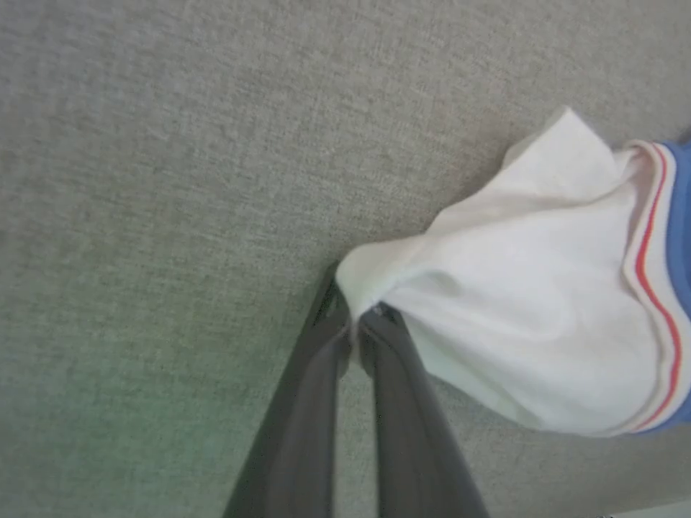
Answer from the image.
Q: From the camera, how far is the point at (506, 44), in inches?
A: 4.3 inches
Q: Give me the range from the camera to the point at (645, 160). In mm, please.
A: 129 millimeters
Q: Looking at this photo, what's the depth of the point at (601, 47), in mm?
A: 125 millimeters
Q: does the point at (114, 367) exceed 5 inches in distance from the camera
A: nope
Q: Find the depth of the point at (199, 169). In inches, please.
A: 3.2 inches
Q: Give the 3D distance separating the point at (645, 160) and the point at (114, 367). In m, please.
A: 0.183 meters
